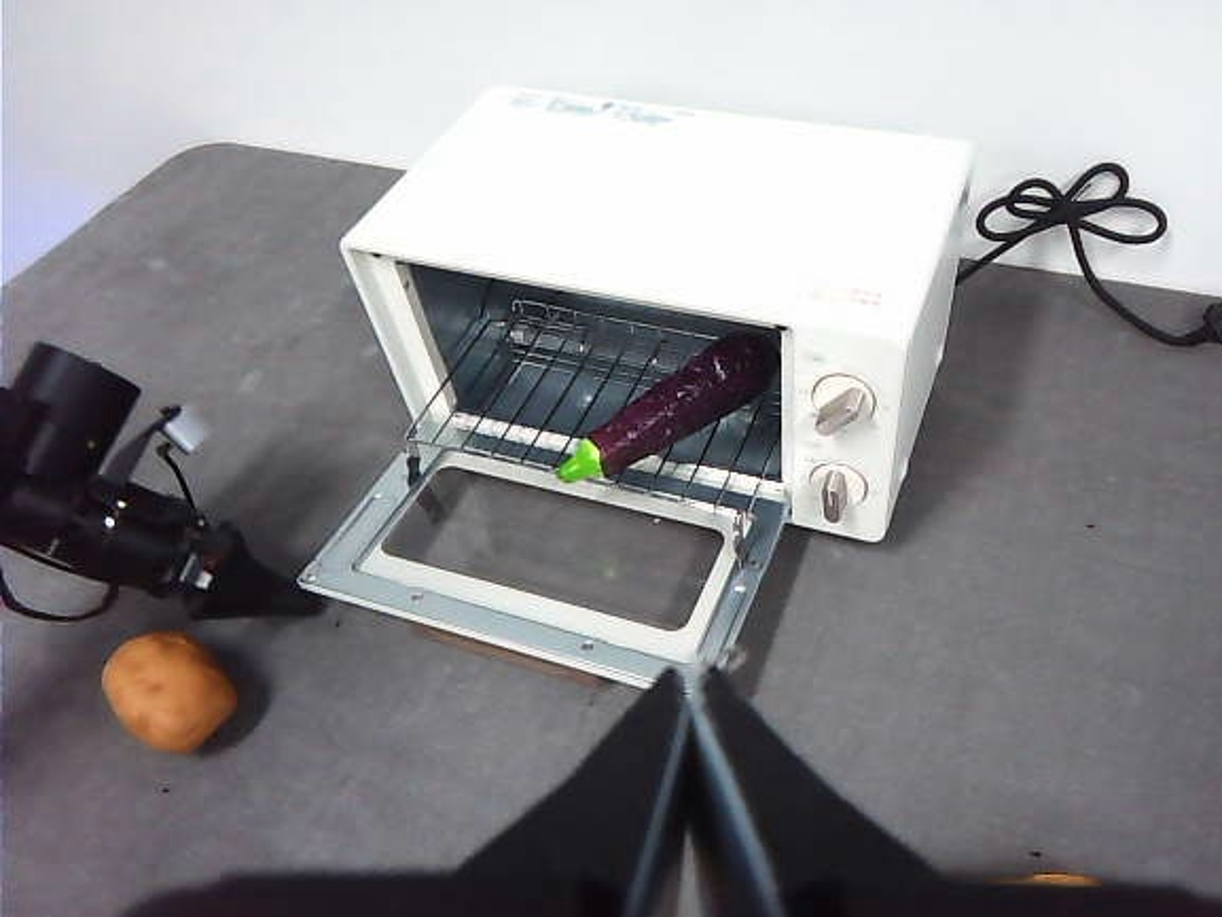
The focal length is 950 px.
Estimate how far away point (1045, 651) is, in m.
0.610
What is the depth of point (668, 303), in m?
0.544
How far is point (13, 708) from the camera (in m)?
0.627
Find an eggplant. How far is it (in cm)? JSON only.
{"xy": [674, 401], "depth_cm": 61.3}
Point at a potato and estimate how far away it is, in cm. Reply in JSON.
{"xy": [172, 691], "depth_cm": 57.1}
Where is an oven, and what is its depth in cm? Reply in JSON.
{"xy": [678, 202], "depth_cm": 60.3}
